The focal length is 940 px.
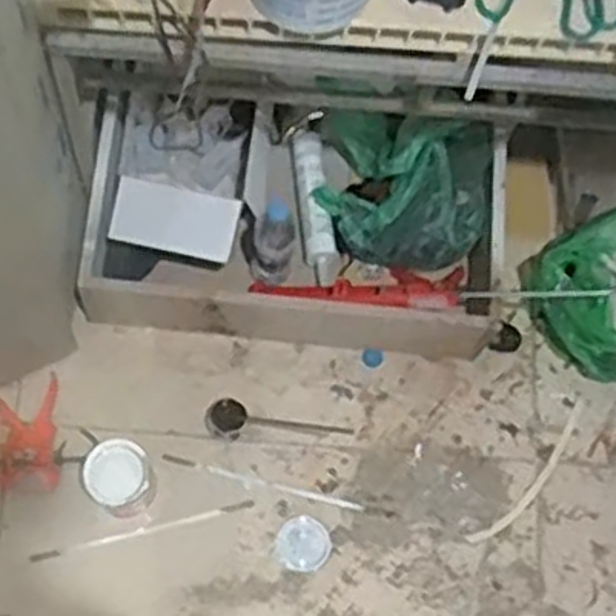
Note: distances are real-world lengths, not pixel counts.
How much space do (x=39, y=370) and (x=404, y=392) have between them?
59.1 cm

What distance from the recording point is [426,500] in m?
1.478

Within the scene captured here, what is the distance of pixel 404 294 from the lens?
1455 millimetres

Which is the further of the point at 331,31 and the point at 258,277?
the point at 258,277

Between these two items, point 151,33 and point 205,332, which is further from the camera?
point 205,332

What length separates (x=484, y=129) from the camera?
5.008 feet

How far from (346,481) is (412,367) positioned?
224mm

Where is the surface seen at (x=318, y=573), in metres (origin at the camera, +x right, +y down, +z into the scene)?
(0.017, 0.405, 1.415)

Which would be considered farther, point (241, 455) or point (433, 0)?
point (241, 455)

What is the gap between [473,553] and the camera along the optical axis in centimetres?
145.1

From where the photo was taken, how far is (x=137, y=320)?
4.896 ft

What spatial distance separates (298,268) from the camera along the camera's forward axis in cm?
156.1

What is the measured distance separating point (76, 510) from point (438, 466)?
0.574m

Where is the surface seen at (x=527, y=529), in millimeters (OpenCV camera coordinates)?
(339, 344, 1482)

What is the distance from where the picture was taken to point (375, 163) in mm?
1553

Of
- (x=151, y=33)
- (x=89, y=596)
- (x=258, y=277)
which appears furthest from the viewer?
(x=258, y=277)

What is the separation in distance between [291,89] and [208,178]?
0.721 ft

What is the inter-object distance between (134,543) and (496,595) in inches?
21.94

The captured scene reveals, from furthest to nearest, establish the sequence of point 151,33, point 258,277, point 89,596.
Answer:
point 258,277 → point 89,596 → point 151,33

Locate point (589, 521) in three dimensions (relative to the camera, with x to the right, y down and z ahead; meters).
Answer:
(0.435, 0.335, 1.502)

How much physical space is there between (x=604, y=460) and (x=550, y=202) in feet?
1.431

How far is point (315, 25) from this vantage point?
1.122m

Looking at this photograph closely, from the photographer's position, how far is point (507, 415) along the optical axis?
1541 millimetres
